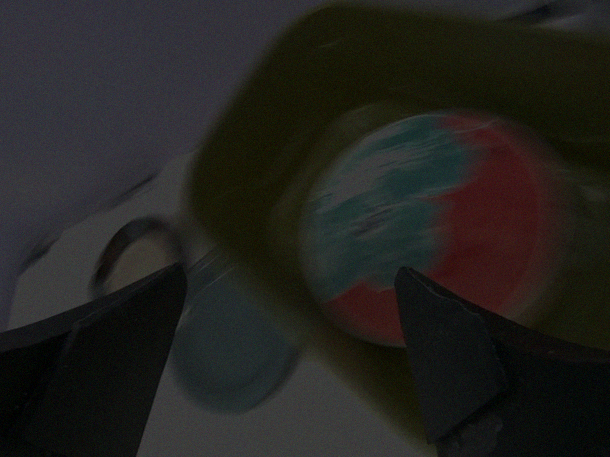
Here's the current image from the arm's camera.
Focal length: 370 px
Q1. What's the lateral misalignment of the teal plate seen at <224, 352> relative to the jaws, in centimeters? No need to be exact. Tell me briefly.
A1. Estimate: 10 cm left.

